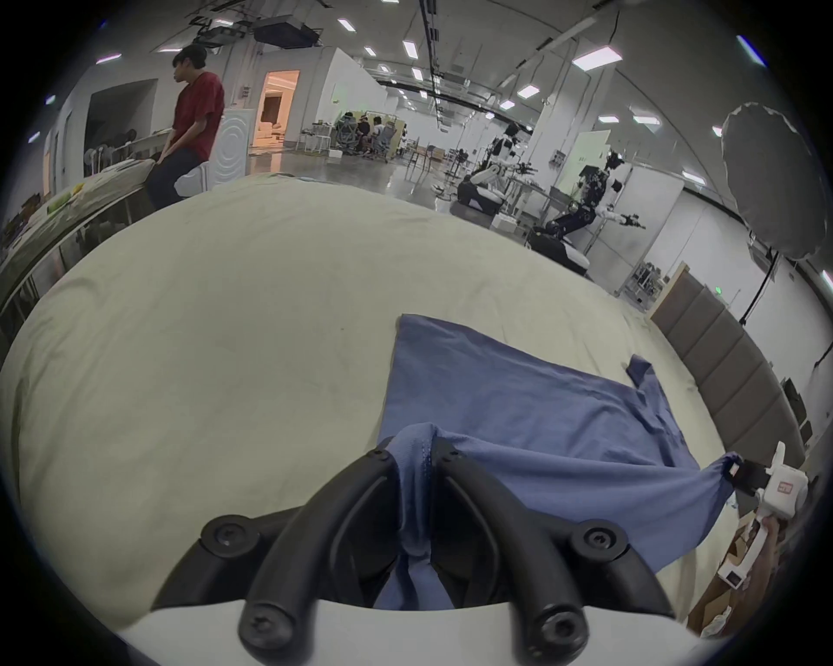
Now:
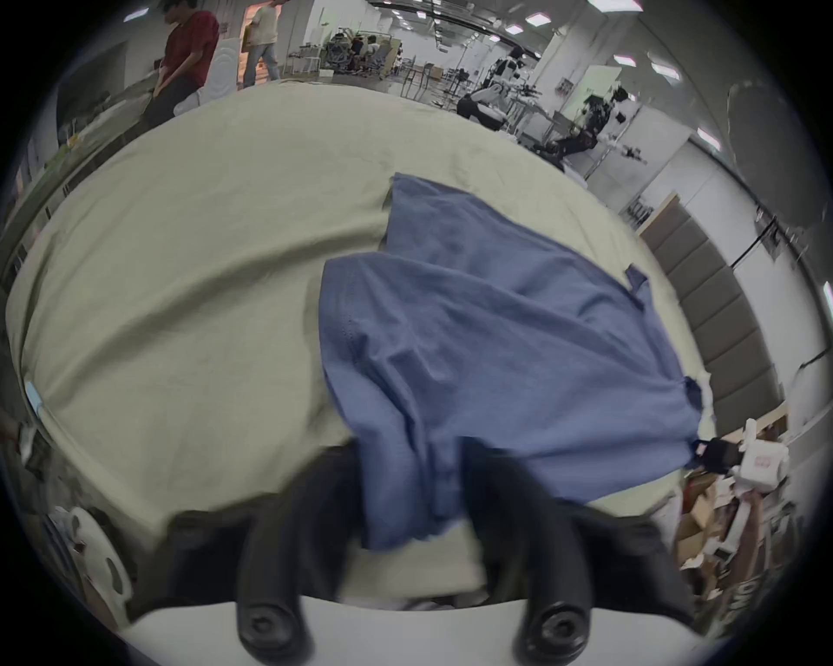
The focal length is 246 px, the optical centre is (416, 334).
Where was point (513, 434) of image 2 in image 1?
out of view
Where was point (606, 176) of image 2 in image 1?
[606, 247]
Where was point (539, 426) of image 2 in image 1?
out of view
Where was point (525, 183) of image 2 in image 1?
[533, 335]
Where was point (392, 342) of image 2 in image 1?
out of view
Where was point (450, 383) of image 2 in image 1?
out of view
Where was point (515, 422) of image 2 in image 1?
out of view
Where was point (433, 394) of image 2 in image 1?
out of view
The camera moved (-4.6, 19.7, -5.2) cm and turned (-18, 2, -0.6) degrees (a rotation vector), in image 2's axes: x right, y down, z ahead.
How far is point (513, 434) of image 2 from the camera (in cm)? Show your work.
Match in image 1: out of view, so can't triangulate
Estimated depth ≈ 13.6 cm
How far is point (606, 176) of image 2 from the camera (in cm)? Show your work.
Match in image 1: (606, 247)
Lens distortion: too large to triangulate
Estimated depth ≈ 210.0 cm
